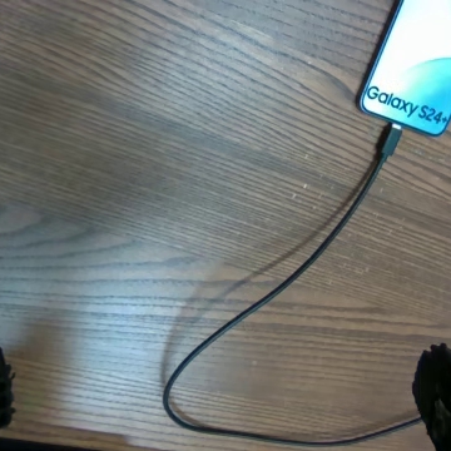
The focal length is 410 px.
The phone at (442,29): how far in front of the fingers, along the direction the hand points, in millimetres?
235
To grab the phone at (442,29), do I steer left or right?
right
